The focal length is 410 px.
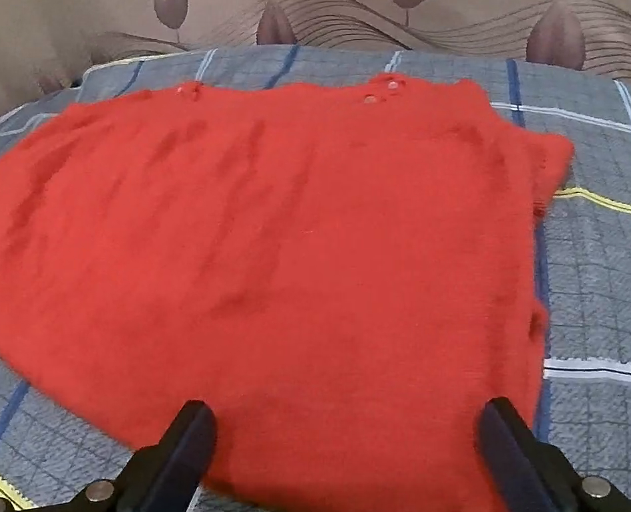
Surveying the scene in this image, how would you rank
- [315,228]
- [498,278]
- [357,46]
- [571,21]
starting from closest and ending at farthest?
[498,278]
[315,228]
[571,21]
[357,46]

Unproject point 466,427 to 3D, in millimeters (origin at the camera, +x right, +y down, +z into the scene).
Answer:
(44, 50, 107)

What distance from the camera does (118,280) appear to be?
0.172 m

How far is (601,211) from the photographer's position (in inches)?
7.06

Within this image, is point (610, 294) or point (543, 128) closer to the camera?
point (610, 294)

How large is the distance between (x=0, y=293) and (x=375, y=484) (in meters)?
0.212

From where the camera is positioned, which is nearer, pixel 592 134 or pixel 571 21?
pixel 592 134

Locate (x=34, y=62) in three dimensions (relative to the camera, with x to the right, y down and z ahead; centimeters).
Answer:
(-48.1, -34.0, 52.0)

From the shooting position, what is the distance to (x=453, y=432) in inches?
4.19

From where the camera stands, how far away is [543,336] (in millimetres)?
130

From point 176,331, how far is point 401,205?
4.14 inches

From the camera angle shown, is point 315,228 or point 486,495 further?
point 315,228

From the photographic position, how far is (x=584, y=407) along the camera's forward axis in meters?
0.111

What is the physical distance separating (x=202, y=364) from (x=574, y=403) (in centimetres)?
13.3

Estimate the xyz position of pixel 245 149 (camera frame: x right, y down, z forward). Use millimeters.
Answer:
(-37, -56, 209)

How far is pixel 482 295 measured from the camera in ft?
0.438

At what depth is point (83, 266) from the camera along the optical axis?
18.1 centimetres

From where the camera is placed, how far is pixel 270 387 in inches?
5.10

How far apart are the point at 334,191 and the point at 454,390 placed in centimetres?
10.3

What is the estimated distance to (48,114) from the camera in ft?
1.411

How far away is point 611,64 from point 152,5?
1.684 ft

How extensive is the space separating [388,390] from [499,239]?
7.3 cm

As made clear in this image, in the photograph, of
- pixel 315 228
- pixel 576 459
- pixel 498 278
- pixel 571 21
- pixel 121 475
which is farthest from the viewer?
pixel 571 21
